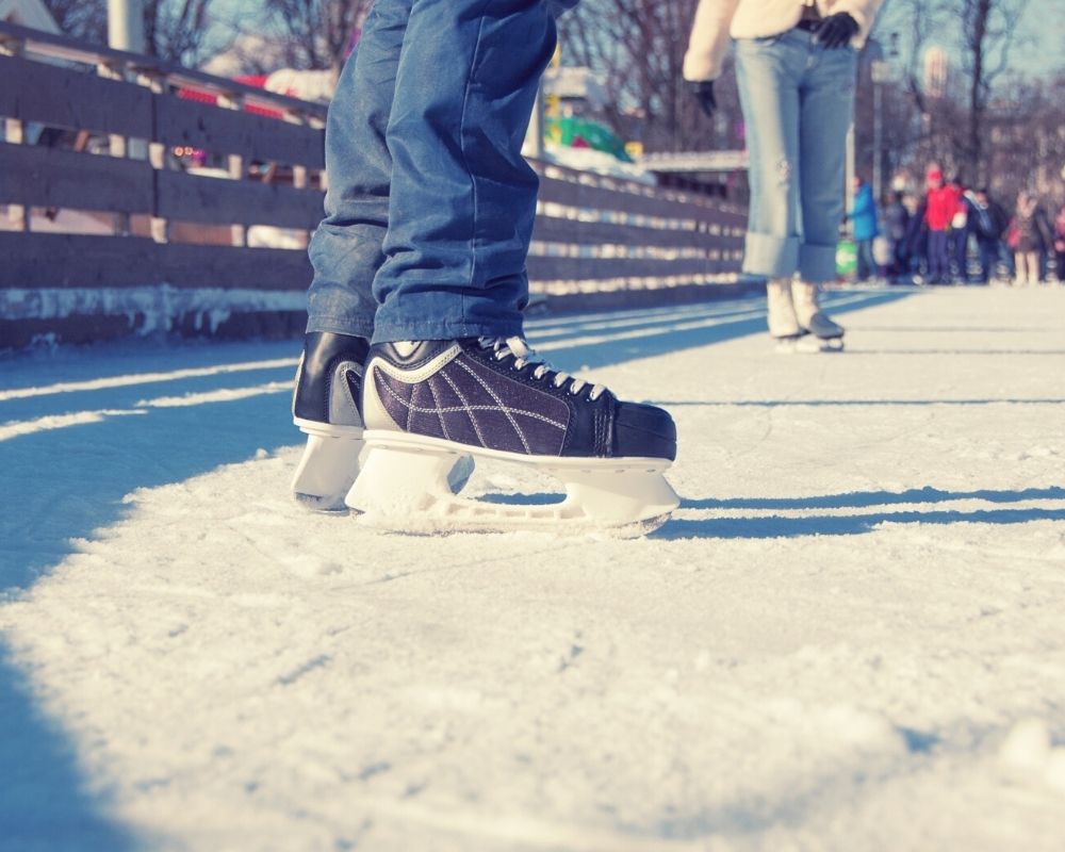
<question>What's the overall length of the black ice skate @ (510, 430)? [meters]</question>
<answer>0.28 meters.</answer>
<question>How wide is the dark blue skate upper @ (515, 407), for grasping purposes? [meters]</question>
<answer>0.08 meters.</answer>
<question>Compute the real length of the ice skate blade @ (436, 508). [meters]</question>
<answer>0.29 meters.</answer>
<question>How far from the camera would you say the denim pant cuff @ (444, 330) is? [meters]</question>
<answer>1.96 meters.</answer>
<question>Compute the depth of the black ice skate @ (510, 430) in camera coordinates. [meters]</question>
<answer>1.95 meters.</answer>
